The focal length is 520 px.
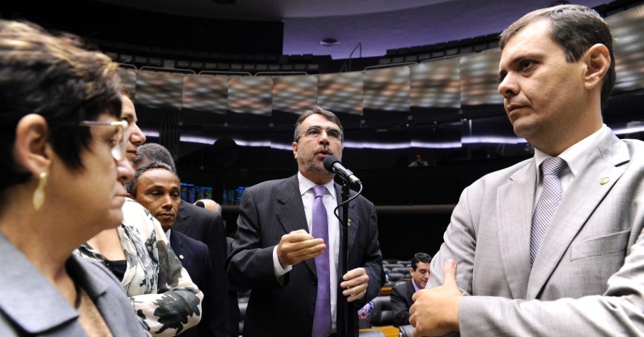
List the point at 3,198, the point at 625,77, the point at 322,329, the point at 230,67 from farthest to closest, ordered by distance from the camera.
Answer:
1. the point at 230,67
2. the point at 625,77
3. the point at 322,329
4. the point at 3,198

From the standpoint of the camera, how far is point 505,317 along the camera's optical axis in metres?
1.21

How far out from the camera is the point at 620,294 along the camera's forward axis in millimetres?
1144

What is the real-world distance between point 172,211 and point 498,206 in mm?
1653

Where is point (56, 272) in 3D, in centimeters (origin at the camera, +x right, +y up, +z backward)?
(-44, -17, -87)

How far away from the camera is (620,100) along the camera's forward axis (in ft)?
34.0

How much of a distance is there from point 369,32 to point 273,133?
3947 millimetres

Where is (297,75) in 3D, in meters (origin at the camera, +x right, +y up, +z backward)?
(-0.62, 2.33, -13.13)

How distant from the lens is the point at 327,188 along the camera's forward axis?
8.71 ft

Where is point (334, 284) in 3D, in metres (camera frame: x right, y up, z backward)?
(0.06, -0.55, -2.47)

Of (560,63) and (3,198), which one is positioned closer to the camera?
(3,198)

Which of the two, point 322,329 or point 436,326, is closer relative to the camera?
point 436,326

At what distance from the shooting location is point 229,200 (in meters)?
14.4

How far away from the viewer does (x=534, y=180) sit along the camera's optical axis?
1.48 m

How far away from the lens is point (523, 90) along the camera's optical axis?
144cm

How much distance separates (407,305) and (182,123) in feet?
33.8

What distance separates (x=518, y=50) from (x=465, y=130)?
39.1 feet

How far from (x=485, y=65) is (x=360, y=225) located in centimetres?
961

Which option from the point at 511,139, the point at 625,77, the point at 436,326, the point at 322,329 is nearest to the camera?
the point at 436,326

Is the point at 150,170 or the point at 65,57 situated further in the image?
the point at 150,170

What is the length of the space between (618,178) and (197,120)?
13.4m

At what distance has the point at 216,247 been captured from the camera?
11.1 ft

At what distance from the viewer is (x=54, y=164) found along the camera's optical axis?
79 centimetres
